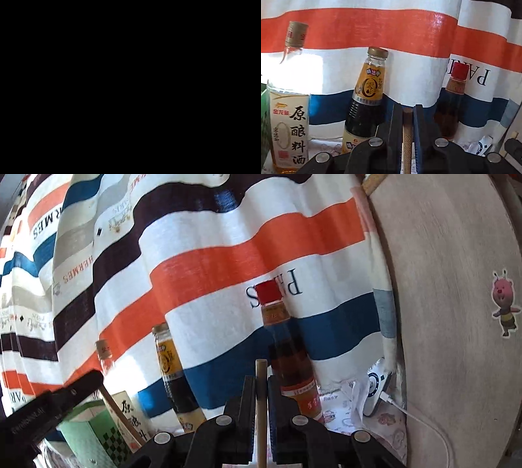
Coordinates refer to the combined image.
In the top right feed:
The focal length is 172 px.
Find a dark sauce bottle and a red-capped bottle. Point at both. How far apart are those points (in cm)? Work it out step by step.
Dark sauce bottle: pixel (366, 101), depth: about 26.1 cm
Red-capped bottle: pixel (453, 101), depth: about 34.8 cm
Difference in the image plane: about 16.3 cm
Depth difference = 34.8 - 26.1 = 8.7 cm
Total distance = sqrt(difference in the image plane^2 + depth difference^2) = sqrt(16.3^2 + 8.7^2) = 18.5 cm
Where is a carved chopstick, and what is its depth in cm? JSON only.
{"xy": [406, 157], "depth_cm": 12.2}
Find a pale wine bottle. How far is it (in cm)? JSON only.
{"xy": [291, 115], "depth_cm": 19.6}
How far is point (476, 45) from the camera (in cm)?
34.4
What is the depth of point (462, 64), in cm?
34.6
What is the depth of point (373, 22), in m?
0.28
